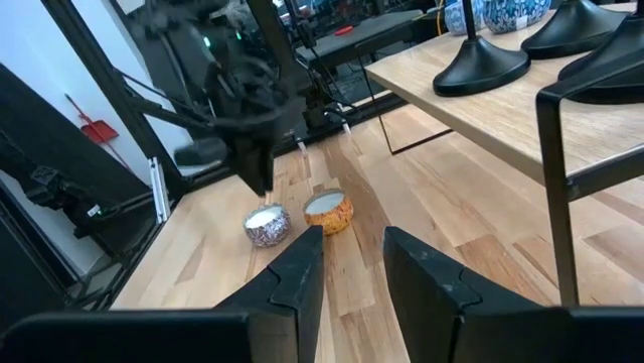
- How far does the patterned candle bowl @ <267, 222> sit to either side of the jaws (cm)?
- Left 9.3 cm.
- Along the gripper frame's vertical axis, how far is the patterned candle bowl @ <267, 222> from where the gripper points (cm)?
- Down 14.3 cm.
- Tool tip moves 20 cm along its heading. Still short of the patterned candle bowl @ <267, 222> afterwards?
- Yes.
